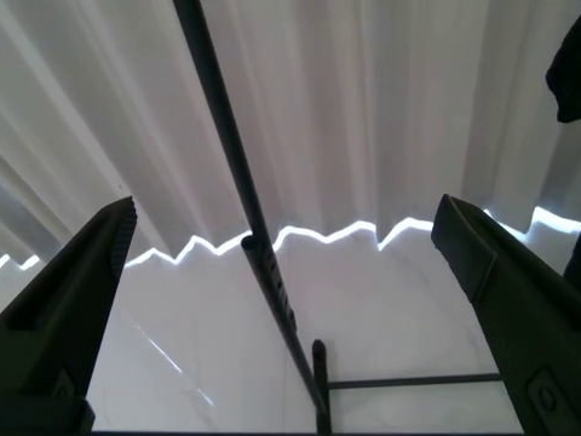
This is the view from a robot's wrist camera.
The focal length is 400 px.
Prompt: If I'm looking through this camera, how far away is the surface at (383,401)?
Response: 1.077 m.

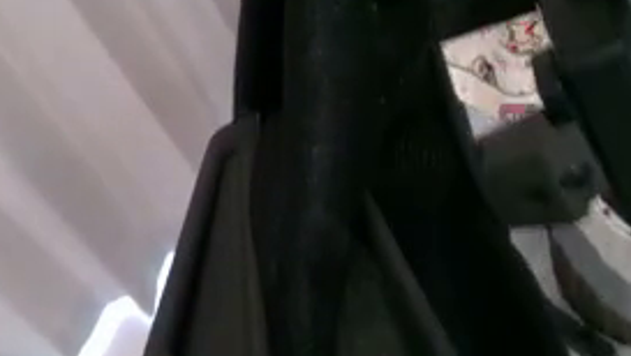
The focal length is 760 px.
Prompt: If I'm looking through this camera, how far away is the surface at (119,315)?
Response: 1.553 m.

